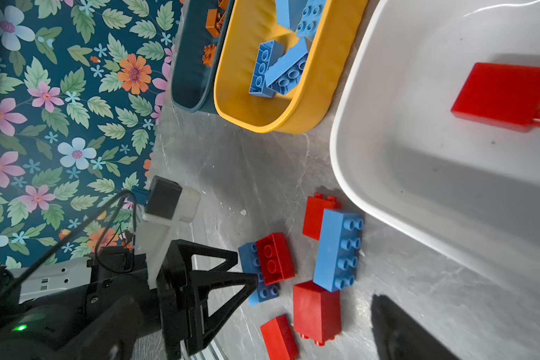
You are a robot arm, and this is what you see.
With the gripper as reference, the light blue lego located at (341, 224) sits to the right.
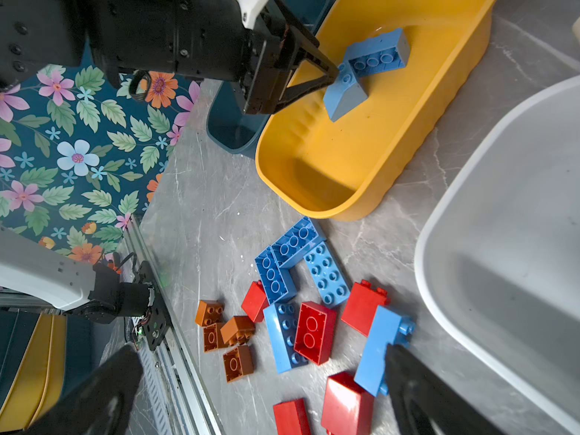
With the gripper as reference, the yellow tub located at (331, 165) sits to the right.
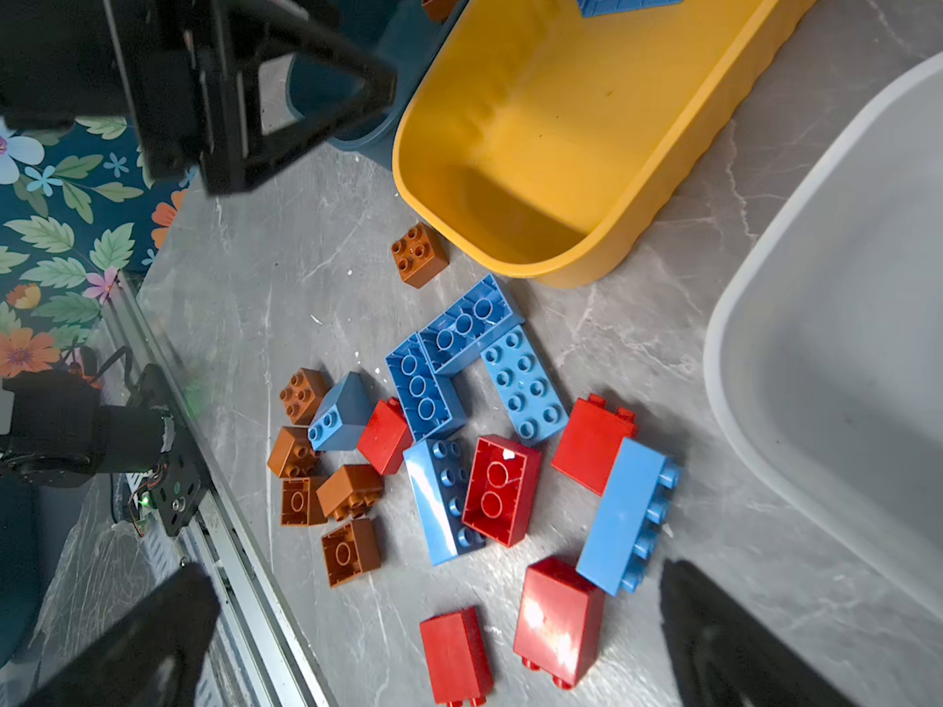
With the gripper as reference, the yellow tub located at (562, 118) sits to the right.
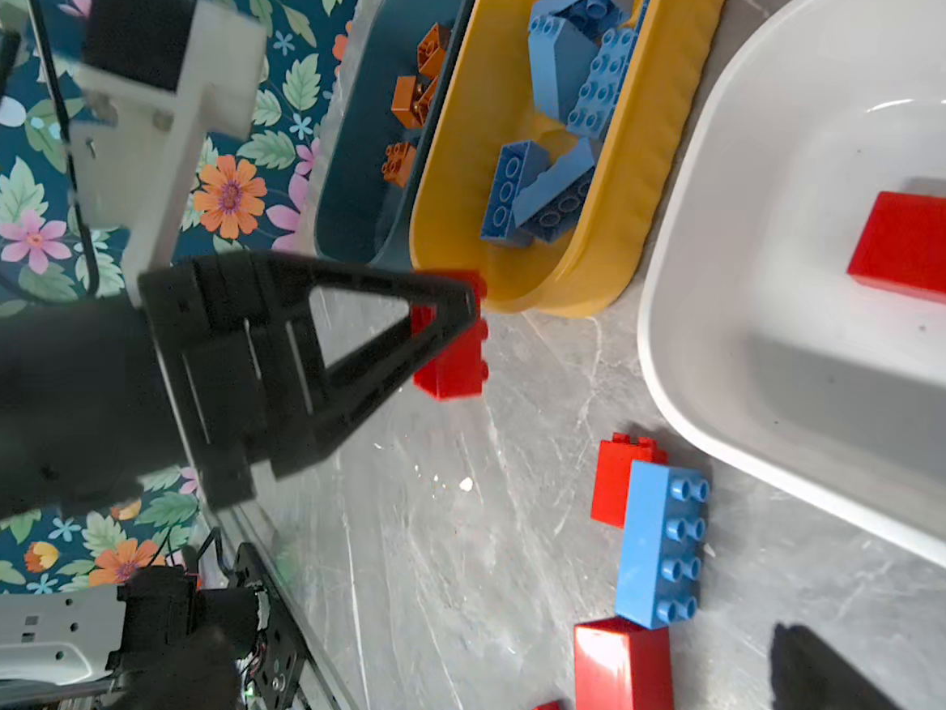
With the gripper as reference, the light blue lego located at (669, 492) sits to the right.
